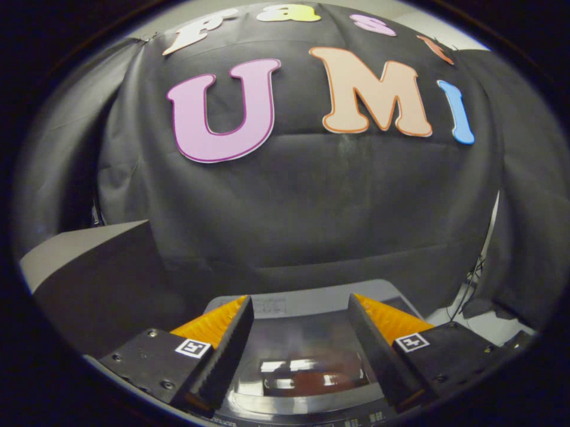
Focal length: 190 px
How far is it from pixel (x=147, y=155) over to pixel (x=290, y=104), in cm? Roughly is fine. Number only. 42
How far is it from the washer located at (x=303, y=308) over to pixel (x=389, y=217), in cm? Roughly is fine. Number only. 34
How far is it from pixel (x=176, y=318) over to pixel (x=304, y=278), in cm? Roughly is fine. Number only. 37
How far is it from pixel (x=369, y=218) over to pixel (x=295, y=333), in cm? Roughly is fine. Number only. 35
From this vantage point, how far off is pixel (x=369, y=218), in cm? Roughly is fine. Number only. 46
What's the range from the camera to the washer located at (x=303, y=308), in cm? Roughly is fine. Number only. 30
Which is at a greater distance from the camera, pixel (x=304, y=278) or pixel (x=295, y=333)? pixel (x=304, y=278)
